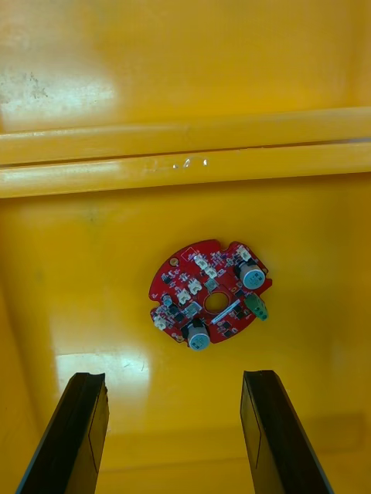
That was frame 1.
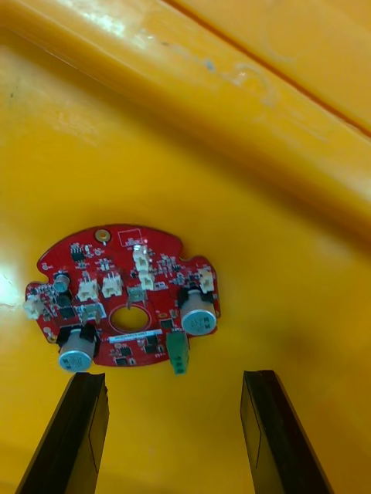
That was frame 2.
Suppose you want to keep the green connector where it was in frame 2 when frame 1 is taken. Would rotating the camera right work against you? no
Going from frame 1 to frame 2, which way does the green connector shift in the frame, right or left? left
